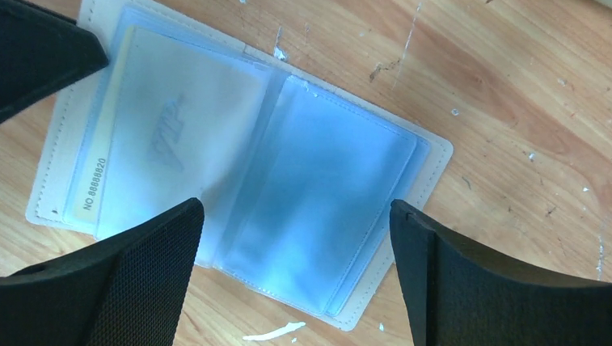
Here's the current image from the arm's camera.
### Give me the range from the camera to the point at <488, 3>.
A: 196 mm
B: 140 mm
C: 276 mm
B

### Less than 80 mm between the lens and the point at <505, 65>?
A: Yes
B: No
B

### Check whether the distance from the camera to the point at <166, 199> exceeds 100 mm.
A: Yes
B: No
A

